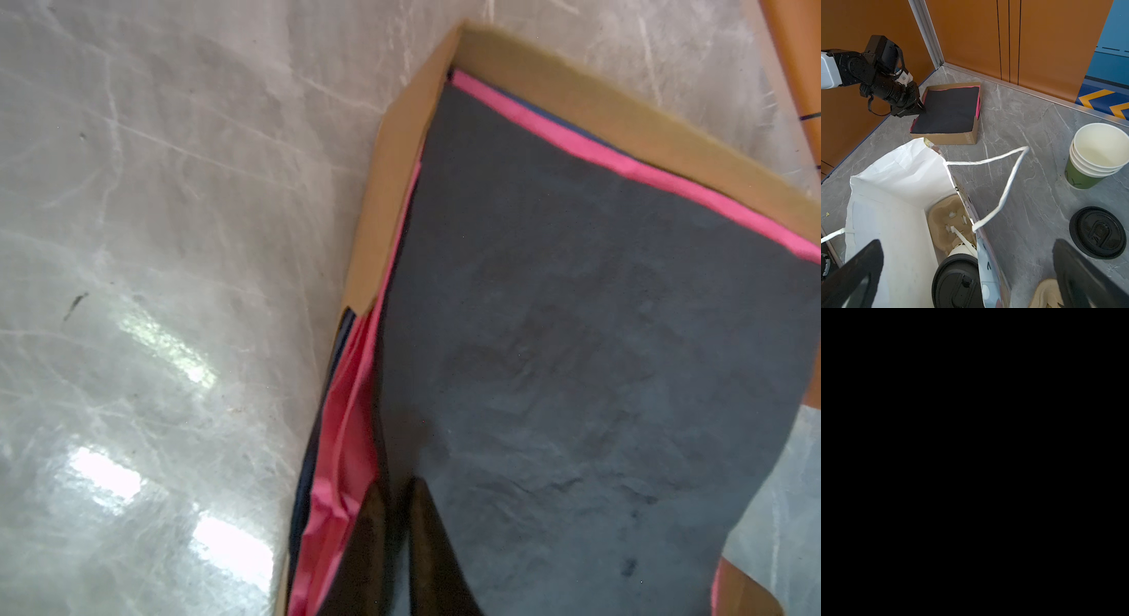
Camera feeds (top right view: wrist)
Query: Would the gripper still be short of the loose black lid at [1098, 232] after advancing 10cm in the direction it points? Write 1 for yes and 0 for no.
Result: 1
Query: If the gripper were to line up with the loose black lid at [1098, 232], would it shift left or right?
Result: right
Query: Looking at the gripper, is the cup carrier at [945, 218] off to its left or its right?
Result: left
